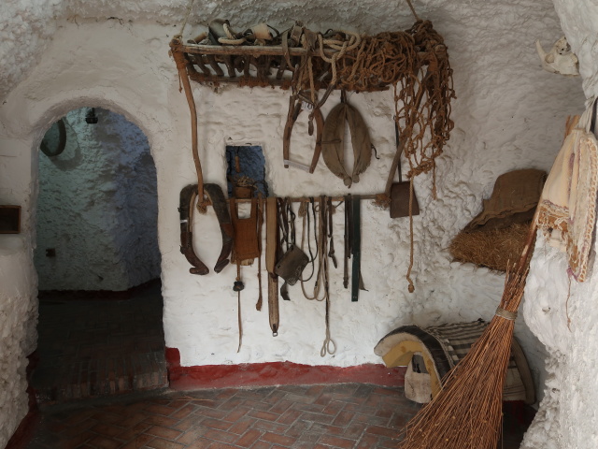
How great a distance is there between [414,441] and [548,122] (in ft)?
7.65

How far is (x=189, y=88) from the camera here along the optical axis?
2881 mm

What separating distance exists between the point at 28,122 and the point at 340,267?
2363 mm

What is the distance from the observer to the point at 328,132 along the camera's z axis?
10.5 feet

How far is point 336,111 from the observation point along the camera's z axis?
3225 mm

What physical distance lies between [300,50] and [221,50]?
44cm

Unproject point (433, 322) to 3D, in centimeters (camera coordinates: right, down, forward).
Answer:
(102, 74, 351)

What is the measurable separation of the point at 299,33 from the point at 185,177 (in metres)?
1.27

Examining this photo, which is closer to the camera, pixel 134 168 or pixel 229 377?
pixel 229 377

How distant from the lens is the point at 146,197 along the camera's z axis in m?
5.66

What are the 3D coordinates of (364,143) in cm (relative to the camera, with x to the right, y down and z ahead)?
(46, -57, 324)

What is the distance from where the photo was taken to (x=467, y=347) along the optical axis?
2.81 meters

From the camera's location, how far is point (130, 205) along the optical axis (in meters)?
5.47

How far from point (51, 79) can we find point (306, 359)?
104 inches

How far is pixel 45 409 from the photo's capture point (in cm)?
317

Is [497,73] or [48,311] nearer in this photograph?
[497,73]

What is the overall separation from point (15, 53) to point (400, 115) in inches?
95.9

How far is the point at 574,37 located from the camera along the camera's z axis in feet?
6.09

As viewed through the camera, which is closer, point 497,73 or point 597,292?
point 597,292

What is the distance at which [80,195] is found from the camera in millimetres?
5133

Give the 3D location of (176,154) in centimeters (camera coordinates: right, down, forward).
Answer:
(-86, -49, 322)

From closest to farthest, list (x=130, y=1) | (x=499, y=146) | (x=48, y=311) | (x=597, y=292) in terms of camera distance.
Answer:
1. (x=597, y=292)
2. (x=130, y=1)
3. (x=499, y=146)
4. (x=48, y=311)

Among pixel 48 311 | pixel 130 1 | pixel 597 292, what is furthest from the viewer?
pixel 48 311
